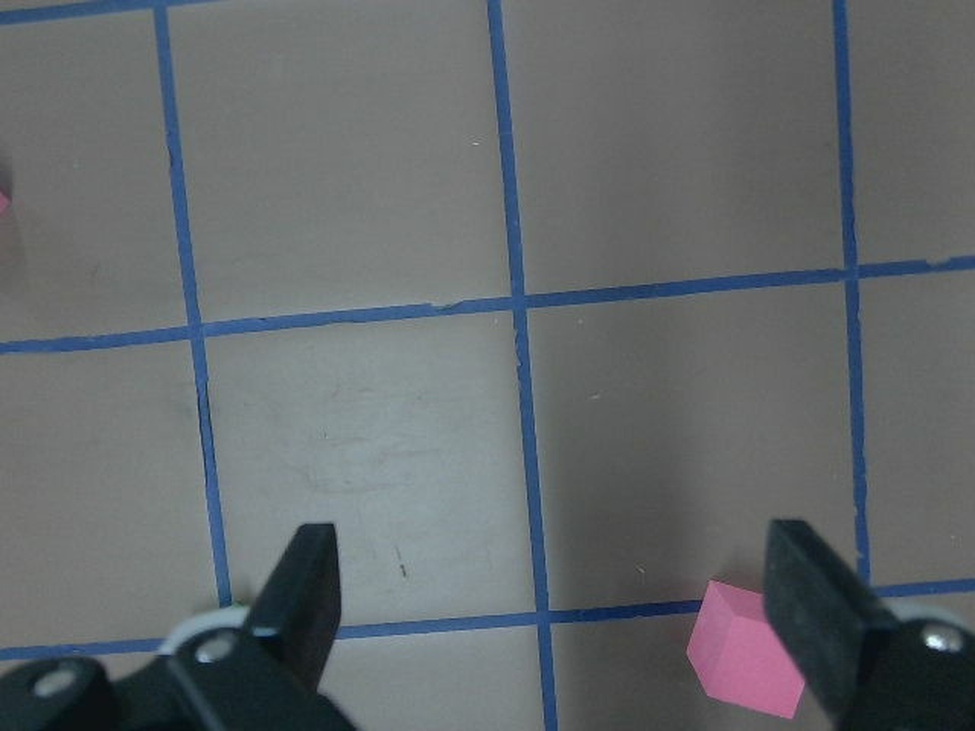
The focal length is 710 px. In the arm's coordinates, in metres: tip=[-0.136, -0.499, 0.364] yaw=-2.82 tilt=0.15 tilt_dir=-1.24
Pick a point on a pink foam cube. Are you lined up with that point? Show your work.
Pink foam cube: pixel (739, 658)
Spot straight below the gripper: (528, 389)
Offset right in the image ≈ 0.137 m
Offset up in the image ≈ -0.177 m
Image right, in the arm's axes = (cos(yaw), sin(yaw)) = (cos(-2.82), sin(-2.82)) = (-0.949, -0.316)
Image up, in the arm's axes = (-sin(yaw), cos(yaw)) = (0.316, -0.949)
Move = offset right × image right + offset up × image up = 0.137 × (-0.949, -0.316) + (-0.177) × (0.316, -0.949) = (-0.186, 0.125) m
New position = tip + move = (-0.136, -0.499) + (-0.186, 0.125) = (-0.322, -0.374) m
Length of the move = √((-0.186)² + 0.125²) = 0.224 m
Lined up (within 0.02 m)? 0.224 ≥ 0.02, so no
